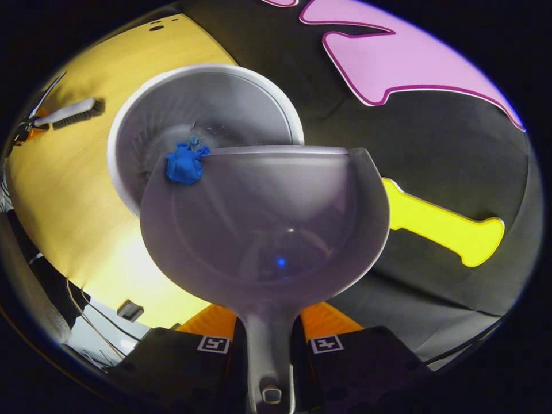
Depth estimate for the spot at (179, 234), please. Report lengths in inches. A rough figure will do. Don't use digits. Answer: Six inches.
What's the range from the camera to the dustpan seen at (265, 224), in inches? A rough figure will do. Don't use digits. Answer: Seven inches.
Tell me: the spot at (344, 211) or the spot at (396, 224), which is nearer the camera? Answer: The spot at (344, 211).
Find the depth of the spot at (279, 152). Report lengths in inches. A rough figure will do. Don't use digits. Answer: Six inches.
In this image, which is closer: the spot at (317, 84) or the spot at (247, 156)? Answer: The spot at (247, 156).
